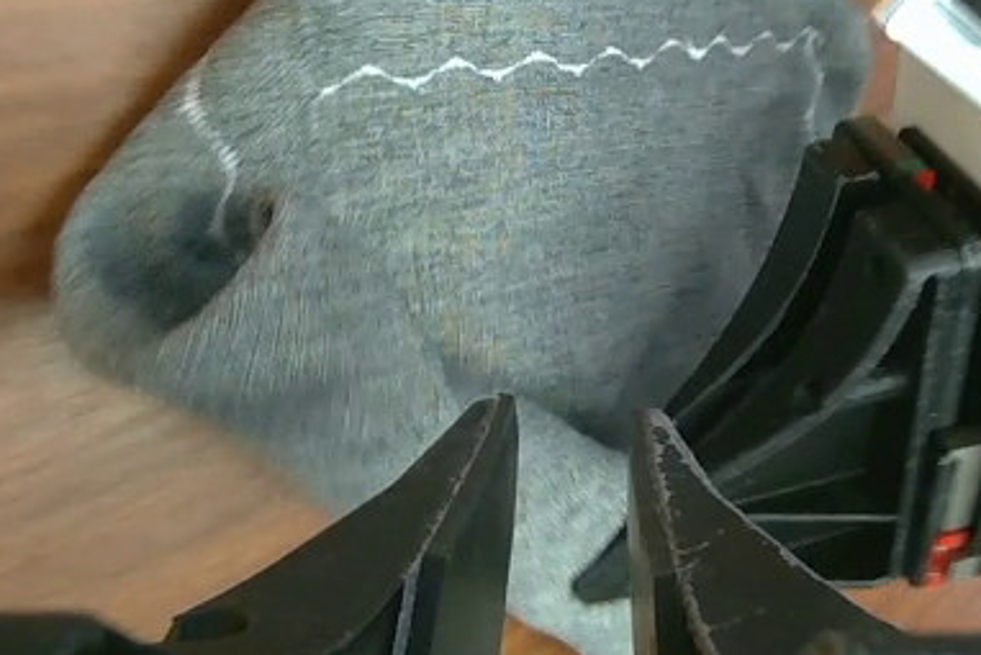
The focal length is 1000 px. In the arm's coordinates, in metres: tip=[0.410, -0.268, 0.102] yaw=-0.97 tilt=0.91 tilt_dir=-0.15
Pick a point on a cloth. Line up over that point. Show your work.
Cloth: at (481, 160)
Spot straight below the gripper: (343, 318)
Offset right in the image ≈ 0.038 m
Offset up in the image ≈ 0.029 m
Image right, in the arm's axes = (cos(yaw), sin(yaw)) = (cos(-0.97), sin(-0.97)) = (0.565, -0.825)
Image up, in the arm's axes = (-sin(yaw), cos(yaw)) = (0.825, 0.565)
Move = offset right × image right + offset up × image up = 0.038 × (0.565, -0.825) + 0.029 × (0.825, 0.565) = (0.045, -0.015) m
Goal = tip + move = (0.410, -0.268) + (0.045, -0.015) = (0.455, -0.283) m
Distance to move = √(0.045² + (-0.015)²) = 0.047 m
Lined up to begin with (within 0.02 m)? 0.047 ≥ 0.02, so no
